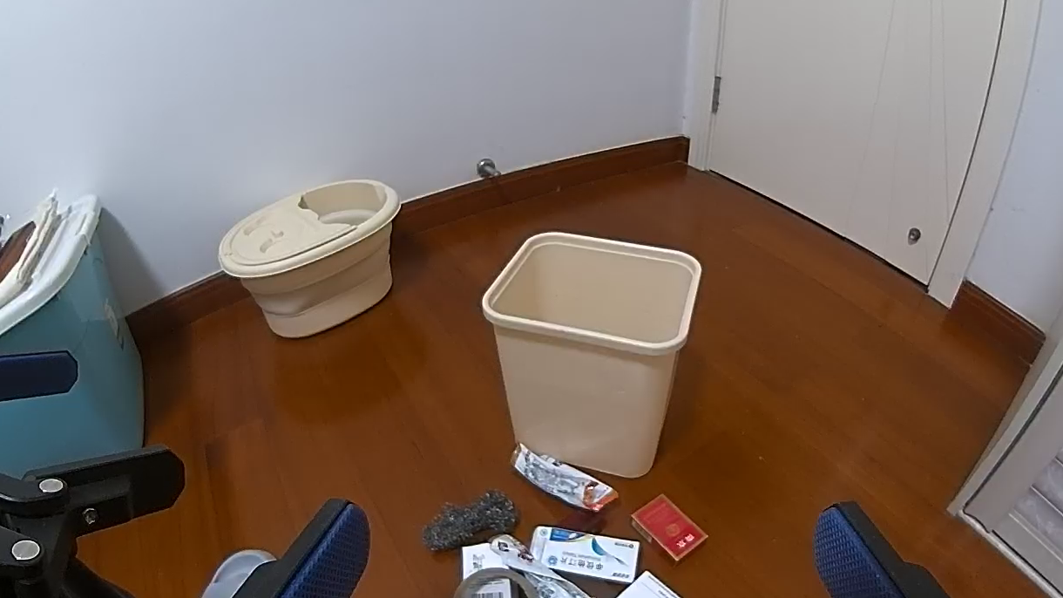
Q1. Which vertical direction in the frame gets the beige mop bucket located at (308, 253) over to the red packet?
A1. Down

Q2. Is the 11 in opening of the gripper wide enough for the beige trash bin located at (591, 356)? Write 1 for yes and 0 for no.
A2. 1

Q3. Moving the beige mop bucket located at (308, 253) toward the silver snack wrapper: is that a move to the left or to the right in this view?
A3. Right

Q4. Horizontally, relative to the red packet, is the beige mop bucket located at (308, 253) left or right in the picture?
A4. Left

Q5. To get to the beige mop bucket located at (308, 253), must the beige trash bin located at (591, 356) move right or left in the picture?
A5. Left

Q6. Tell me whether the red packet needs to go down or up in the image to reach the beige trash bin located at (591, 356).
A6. Up

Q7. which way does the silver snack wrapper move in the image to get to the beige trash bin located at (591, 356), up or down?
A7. Up

